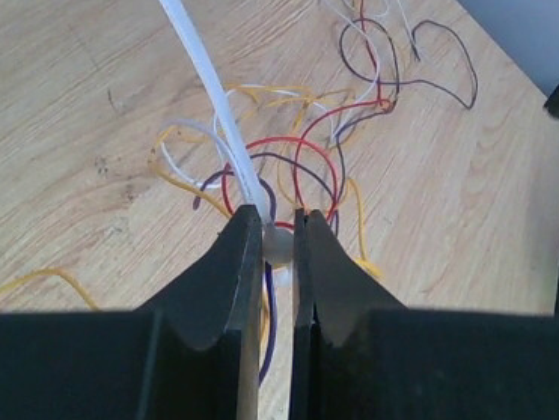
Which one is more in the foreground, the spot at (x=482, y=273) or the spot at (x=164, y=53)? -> The spot at (x=164, y=53).
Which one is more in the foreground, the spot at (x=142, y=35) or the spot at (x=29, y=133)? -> The spot at (x=29, y=133).
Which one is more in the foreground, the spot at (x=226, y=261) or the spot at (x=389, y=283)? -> The spot at (x=226, y=261).
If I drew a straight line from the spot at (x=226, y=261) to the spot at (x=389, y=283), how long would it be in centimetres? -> 31.8 cm.
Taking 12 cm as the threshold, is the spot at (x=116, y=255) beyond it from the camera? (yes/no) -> Yes.
